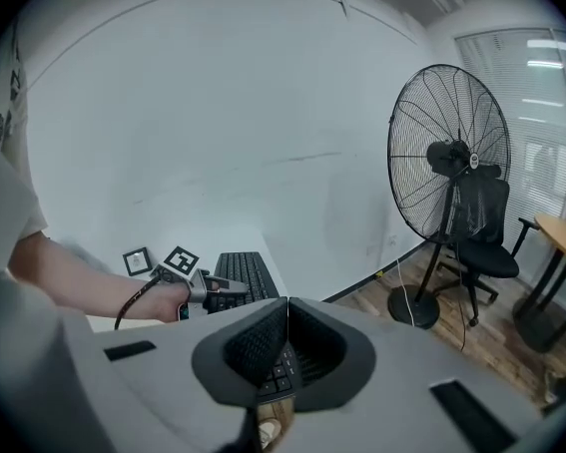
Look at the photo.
d_depth(the point at [387, 292], the point at [366, 106]):
42.1 centimetres.
distance from camera to the point at [378, 198]:
90.0 centimetres.
the point at [384, 114] depth estimate:
70.8 centimetres.
the point at [403, 264] behind the point at [229, 236] (depth):
58.0 centimetres.
